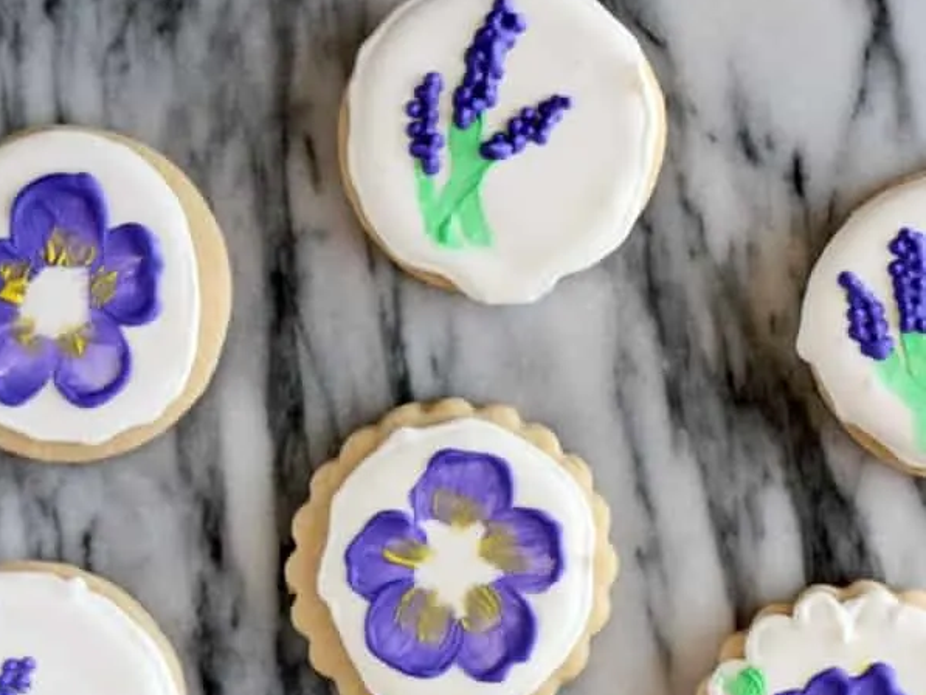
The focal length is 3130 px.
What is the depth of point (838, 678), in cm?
60.7
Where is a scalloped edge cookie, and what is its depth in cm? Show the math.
Pixel: (315, 545)
Edges: (292, 615), (601, 497)
Size in pixels = √((601 − 292)² + (615 − 497)²) = 331 px
True size ≈ 6.5 cm
Distance = focal length × true size ÷ size in pixels = 3130 × 6.5 ÷ 331 = 61.5 cm
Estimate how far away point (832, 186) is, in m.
0.620
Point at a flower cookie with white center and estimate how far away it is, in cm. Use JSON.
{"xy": [450, 567], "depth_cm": 61.0}
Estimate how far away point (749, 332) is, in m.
0.621
